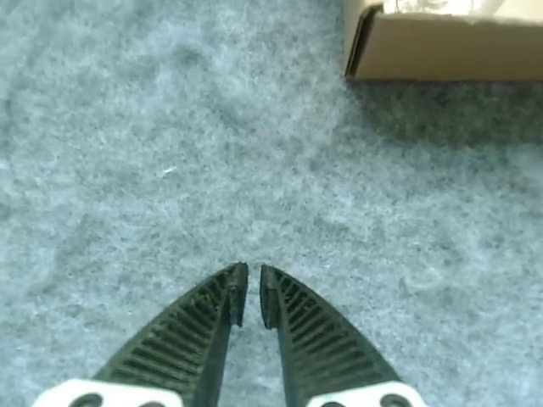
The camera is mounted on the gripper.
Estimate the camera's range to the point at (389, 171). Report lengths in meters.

0.140 m

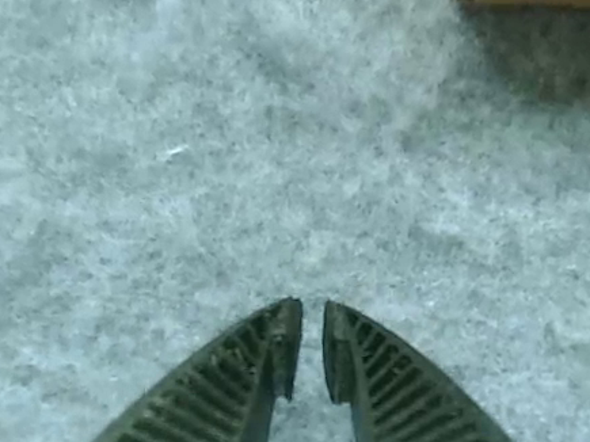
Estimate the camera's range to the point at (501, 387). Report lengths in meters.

0.129 m

